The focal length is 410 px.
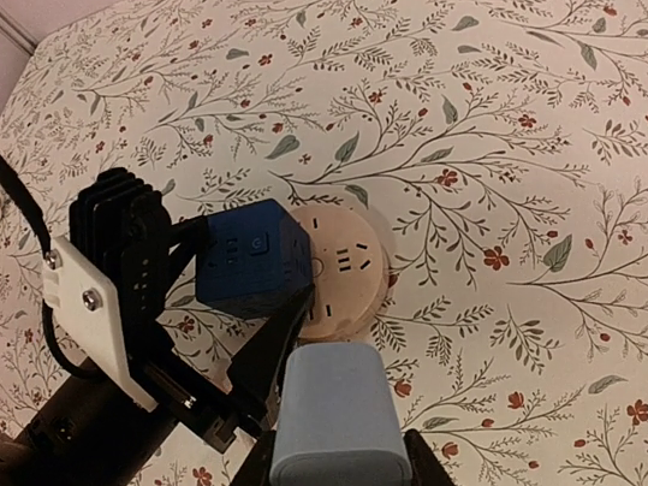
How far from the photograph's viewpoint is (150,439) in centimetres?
17.2

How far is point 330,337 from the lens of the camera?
27.9cm

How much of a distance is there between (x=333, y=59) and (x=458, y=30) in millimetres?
132

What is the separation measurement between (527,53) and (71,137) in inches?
22.47

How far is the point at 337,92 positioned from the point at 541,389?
12.21 inches

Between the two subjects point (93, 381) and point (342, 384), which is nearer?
point (342, 384)

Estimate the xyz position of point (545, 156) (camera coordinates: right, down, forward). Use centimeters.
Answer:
(18.0, -7.0, 29.6)

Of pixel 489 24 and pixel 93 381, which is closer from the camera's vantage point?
pixel 93 381

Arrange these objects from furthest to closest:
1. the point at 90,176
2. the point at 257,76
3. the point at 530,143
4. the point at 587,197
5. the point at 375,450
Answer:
the point at 90,176 > the point at 257,76 > the point at 530,143 > the point at 587,197 > the point at 375,450

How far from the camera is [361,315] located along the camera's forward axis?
0.892 feet

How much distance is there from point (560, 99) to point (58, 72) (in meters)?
0.75

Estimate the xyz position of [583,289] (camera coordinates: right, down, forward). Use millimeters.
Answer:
(189, 34, 257)

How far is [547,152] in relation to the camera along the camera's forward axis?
29.7cm

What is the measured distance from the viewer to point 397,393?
0.28 metres

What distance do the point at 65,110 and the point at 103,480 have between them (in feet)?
1.85

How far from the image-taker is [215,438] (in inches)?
7.02

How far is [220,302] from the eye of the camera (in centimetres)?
24.2

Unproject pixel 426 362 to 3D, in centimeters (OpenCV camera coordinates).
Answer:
(7.2, 8.5, 27.6)

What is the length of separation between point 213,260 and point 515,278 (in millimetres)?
209

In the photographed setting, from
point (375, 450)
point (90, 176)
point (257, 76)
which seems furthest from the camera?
point (90, 176)

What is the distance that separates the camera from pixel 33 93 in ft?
1.93

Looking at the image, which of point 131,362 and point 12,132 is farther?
point 12,132

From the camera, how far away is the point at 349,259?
0.29 metres
